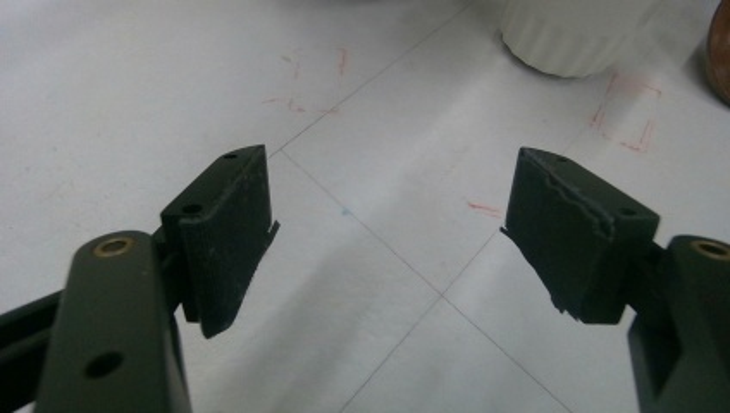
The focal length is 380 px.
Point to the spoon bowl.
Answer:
(720, 52)

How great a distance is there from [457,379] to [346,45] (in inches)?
6.47

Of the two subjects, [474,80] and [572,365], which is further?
[474,80]

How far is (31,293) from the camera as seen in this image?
0.442 ft

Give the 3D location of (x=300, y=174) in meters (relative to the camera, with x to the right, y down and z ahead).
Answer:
(-0.028, -0.014, 0.161)

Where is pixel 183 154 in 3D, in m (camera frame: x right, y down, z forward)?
(-0.080, -0.023, 0.163)

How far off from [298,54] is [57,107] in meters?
0.115

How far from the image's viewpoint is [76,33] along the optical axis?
0.639 ft

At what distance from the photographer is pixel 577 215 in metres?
0.079

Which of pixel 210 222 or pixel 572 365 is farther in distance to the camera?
pixel 572 365

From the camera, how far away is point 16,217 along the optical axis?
14.8 cm

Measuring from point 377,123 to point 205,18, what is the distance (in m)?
0.117

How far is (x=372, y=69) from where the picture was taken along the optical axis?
0.619 ft

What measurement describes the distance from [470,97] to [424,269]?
9.2 centimetres

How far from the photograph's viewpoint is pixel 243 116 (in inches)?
6.83

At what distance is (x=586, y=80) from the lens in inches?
7.45

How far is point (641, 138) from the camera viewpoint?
173 millimetres

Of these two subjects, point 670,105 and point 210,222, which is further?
point 670,105
